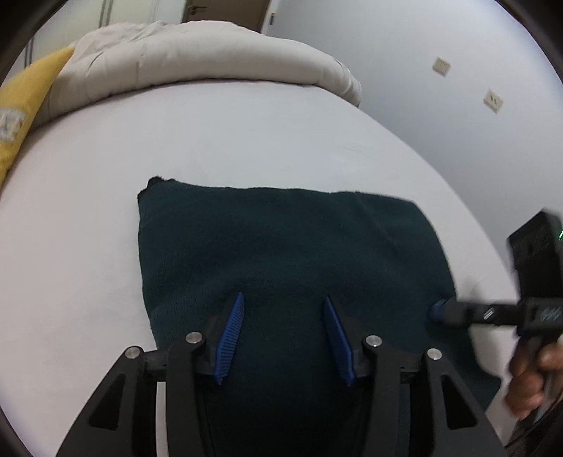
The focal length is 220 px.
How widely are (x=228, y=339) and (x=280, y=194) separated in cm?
13.4

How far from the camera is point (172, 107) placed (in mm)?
280

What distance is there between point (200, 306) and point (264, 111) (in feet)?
1.072

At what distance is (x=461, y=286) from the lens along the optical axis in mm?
199

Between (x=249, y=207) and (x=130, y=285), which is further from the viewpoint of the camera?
(x=249, y=207)

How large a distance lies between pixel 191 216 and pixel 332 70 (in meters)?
0.592

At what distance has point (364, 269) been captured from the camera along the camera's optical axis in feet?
0.482

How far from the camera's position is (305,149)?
10.52 inches

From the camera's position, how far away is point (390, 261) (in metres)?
0.156

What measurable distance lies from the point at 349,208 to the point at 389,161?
0.655 ft

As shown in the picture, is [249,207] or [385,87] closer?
[249,207]

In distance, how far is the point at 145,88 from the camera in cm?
32.6

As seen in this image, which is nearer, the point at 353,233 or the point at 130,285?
the point at 130,285

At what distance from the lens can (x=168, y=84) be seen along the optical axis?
348 mm

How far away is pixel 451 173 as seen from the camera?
0.774m

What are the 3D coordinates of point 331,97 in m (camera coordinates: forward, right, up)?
(0.452, 0.127, 0.374)

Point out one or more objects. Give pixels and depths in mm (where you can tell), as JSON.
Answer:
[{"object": "cream duvet", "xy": [197, 60]}, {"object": "white bed sheet", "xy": [246, 141], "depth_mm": 252}, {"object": "dark green knitted garment", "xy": [282, 246], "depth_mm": 153}]

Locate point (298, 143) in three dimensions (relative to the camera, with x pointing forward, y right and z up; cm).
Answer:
(27.2, 2.3, 13.5)
